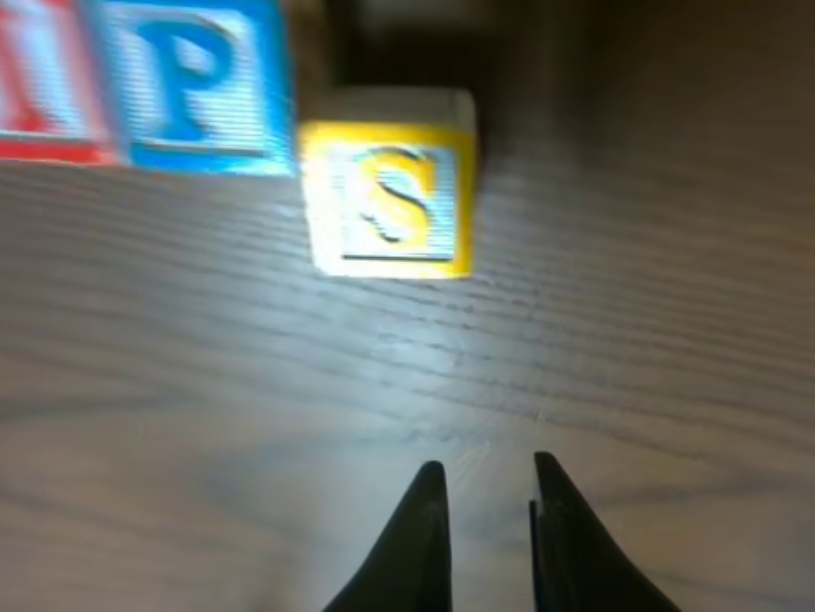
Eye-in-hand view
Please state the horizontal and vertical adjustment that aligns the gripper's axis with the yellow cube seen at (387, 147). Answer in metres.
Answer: 0.015 metres to the left and 0.056 metres up
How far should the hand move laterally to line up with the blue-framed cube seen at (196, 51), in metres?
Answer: 0.044 metres to the left
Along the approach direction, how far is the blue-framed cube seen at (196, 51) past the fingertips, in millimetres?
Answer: 23 millimetres
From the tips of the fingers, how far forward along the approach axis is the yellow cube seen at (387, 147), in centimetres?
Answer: 2.5 centimetres
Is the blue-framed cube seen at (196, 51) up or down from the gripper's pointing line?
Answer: up
